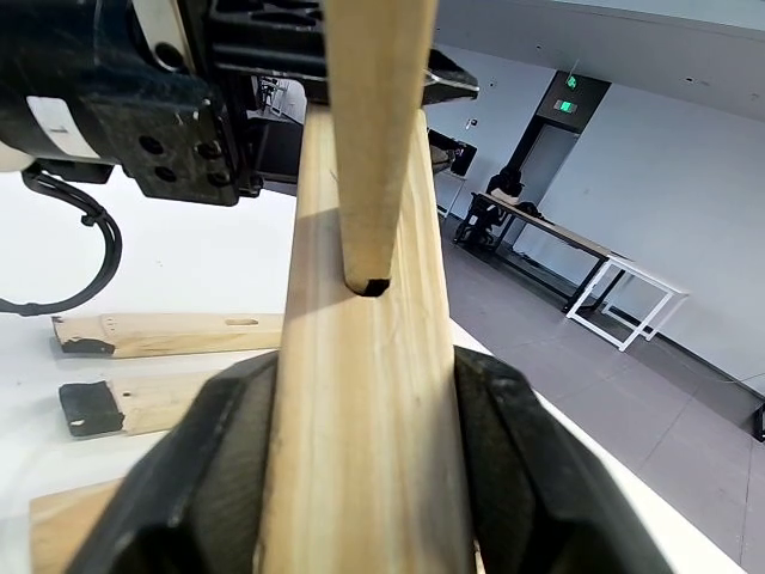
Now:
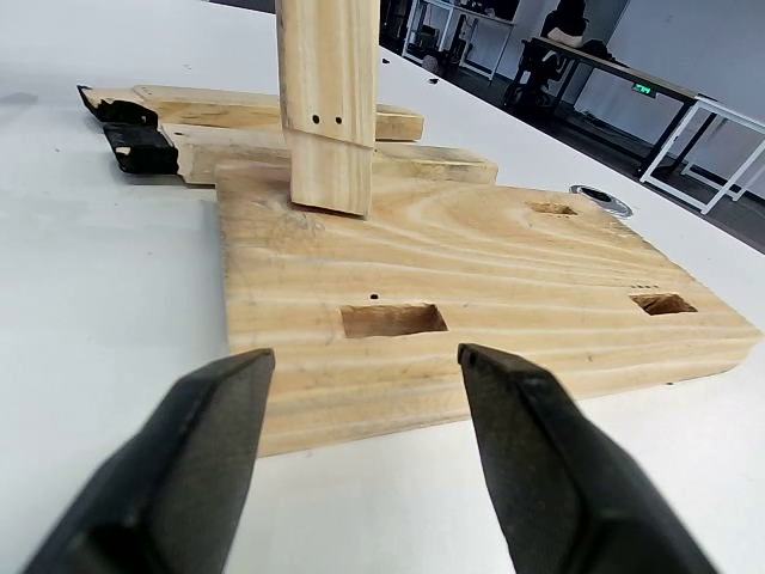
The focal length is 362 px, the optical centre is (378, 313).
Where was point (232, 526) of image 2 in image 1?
on the gripper
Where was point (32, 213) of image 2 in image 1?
out of view
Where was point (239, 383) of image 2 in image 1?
on the gripper
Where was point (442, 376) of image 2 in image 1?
out of view
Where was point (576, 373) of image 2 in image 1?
out of view
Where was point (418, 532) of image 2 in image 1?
out of view
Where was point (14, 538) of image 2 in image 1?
out of view
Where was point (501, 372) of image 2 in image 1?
on the gripper
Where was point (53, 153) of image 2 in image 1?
[15, 383]
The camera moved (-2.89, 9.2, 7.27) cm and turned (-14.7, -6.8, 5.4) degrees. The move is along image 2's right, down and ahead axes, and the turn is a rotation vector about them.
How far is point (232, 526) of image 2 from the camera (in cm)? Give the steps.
Match in image 1: it moves with the camera, so can't triangulate
Estimated depth ≈ 7.3 cm
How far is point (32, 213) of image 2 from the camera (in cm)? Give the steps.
Match in image 1: out of view, so can't triangulate
Estimated depth ≈ 16.7 cm
